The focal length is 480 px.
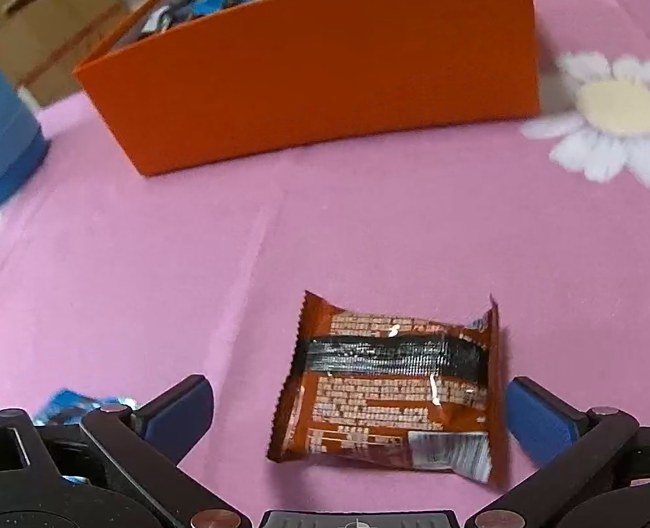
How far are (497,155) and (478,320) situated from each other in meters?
0.106

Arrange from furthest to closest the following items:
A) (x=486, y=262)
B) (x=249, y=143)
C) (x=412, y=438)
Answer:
(x=249, y=143)
(x=486, y=262)
(x=412, y=438)

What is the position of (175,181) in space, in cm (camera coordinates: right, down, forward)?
(-10.7, -5.8, 33.2)

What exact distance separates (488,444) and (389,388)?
3.8 centimetres

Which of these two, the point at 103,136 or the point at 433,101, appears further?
the point at 103,136

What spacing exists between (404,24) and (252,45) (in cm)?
8.4

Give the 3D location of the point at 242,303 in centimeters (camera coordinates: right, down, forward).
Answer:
(-4.1, 1.9, 23.8)

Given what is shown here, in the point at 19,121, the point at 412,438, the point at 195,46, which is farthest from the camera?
the point at 19,121

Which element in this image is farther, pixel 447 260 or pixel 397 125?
pixel 397 125

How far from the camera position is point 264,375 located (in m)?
0.207

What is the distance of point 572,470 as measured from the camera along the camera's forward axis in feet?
0.217

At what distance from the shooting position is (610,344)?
164mm

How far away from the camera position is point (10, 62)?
1156mm

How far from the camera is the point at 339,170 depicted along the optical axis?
0.279m

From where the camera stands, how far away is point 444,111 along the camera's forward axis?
265 mm

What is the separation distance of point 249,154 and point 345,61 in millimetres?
100

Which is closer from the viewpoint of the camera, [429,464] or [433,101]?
[429,464]

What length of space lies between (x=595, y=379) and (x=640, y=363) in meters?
0.020

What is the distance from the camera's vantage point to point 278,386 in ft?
0.663

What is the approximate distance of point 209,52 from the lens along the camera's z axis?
9.97 inches

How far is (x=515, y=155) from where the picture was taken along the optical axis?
24.4cm

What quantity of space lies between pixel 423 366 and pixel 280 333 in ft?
0.267

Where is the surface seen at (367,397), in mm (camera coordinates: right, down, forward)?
(14, 45, 158)
